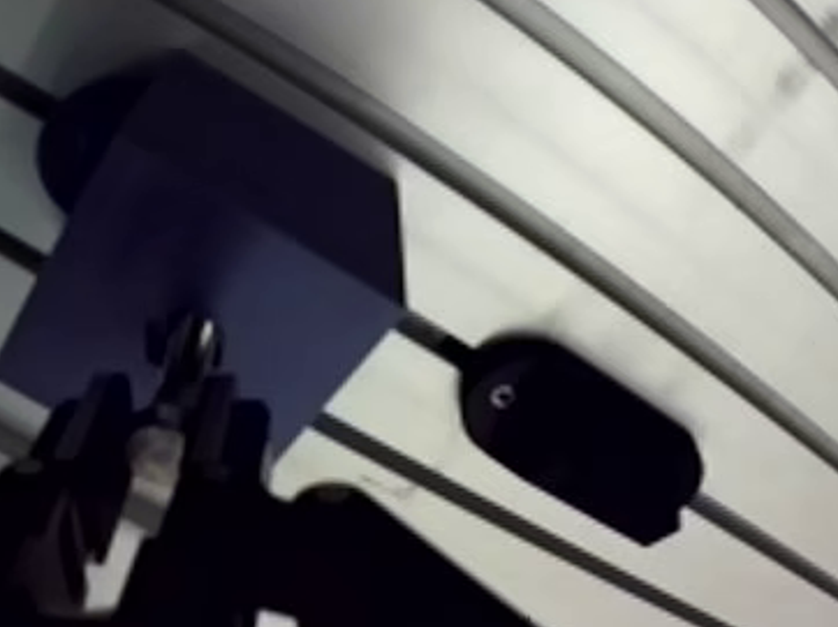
Exceeds 7.2 cm in width: the black fixture at (577,431)? Answer: No
